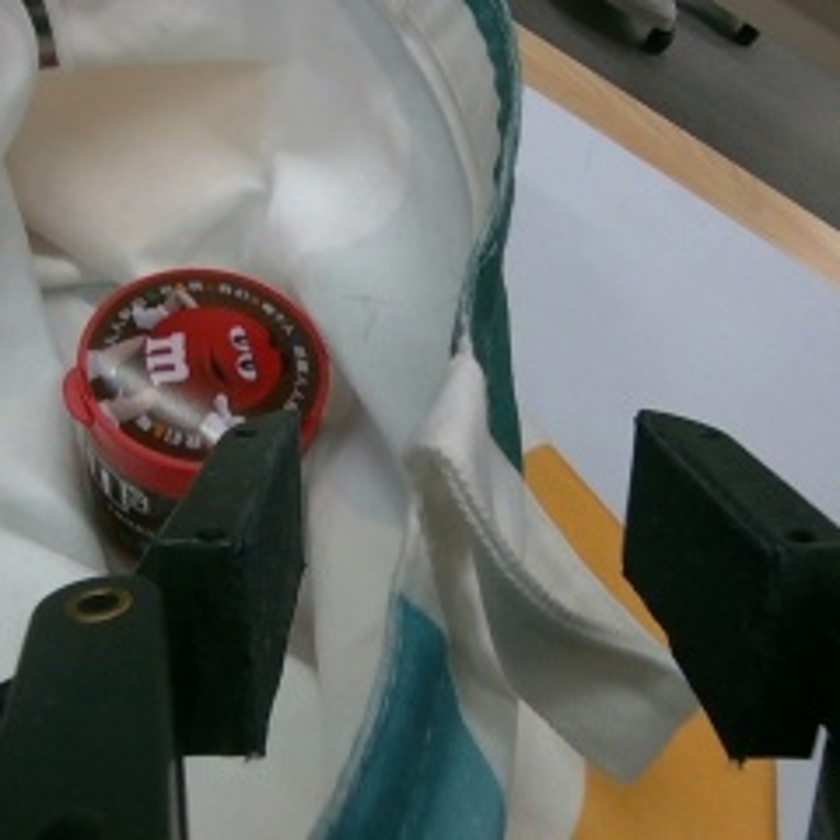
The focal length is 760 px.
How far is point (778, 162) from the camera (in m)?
1.675
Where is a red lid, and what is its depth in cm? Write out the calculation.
Position in the image: (204, 358)
Endpoints: (77, 421), (309, 324)
Apparent size = sqrt((309 - 77)^2 + (421 - 324)^2) = 251 px
Real size ≈ 6.5 cm
Distance from the camera = focal length * real size / apparent size = 760 * 6.5 / 251 = 19.7 cm
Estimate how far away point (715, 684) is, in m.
0.080
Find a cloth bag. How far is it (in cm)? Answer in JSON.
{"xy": [271, 141], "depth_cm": 26.0}
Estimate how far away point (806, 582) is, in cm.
7.0
